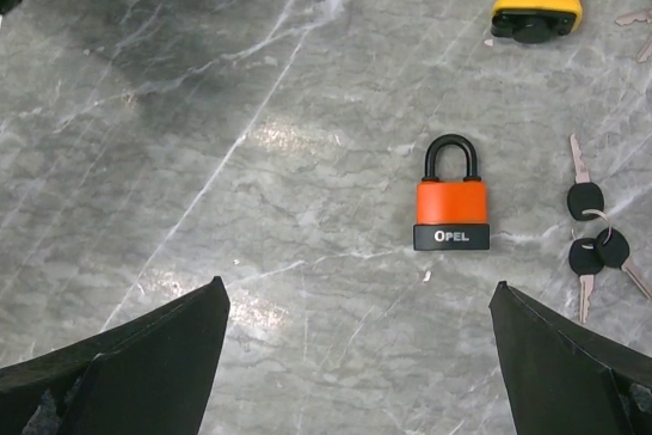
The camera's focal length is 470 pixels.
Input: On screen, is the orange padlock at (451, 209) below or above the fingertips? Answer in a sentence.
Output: In the camera image, the orange padlock at (451, 209) is above the fingertips.
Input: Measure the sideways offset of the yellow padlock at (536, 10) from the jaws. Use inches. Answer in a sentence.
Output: Laterally, the yellow padlock at (536, 10) lies away from the gripper tips by 3.7 inches to the right.
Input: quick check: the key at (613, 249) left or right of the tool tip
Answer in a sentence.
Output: Aligning the TCP with the key at (613, 249) requires a shift to the right.
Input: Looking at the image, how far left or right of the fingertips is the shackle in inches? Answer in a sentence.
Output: The off-center distance of the shackle from the gripper centerline is 2.0 inches to the right.
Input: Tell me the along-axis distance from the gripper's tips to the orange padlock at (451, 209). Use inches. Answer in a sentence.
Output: Only counting the approach direction, the orange padlock at (451, 209) is forward of the fingertip plane by 4.4 inches.
